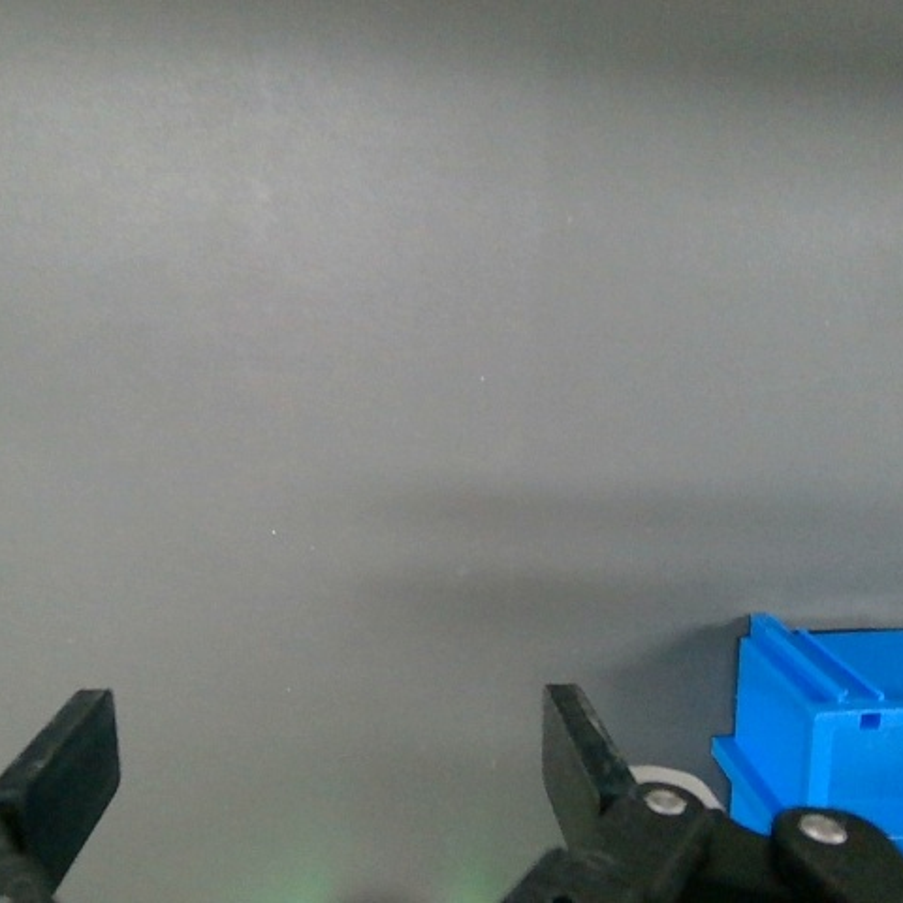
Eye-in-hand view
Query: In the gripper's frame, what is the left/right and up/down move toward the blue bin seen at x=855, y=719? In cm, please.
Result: 32 cm right, then 13 cm down
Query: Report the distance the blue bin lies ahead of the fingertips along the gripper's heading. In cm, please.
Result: around 29 cm
